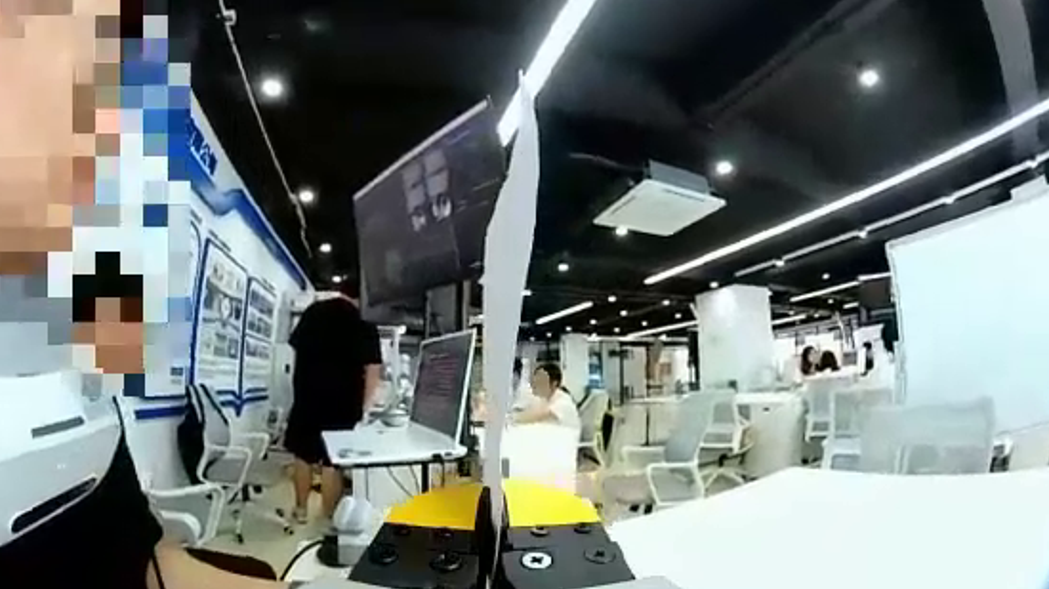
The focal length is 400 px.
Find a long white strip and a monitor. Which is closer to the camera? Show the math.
Long white strip: at (784, 229), depth ≈ 351.9 cm
Monitor: at (445, 359), depth ≈ 91.6 cm
Depths: 91.6 < 351.9
Closer to the camera: monitor
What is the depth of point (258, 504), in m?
2.31
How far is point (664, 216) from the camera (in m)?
3.35
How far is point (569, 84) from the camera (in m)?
2.37
